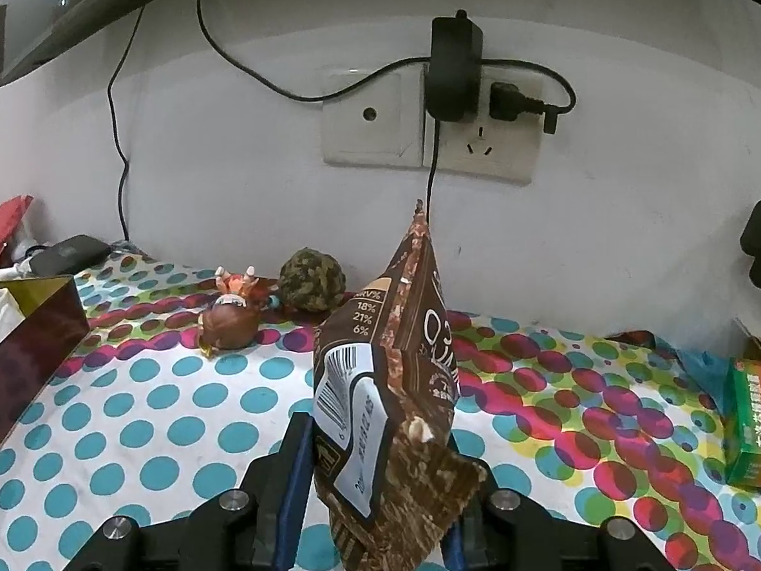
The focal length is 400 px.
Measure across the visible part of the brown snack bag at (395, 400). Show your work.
Physical size ≈ 4.1 cm
Edges: (313, 420), (457, 387)
Apparent size = sqrt((457 - 313)^2 + (420 - 387)^2) = 148 px
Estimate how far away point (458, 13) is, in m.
0.202
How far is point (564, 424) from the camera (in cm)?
21.6
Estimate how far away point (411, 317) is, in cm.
10.7
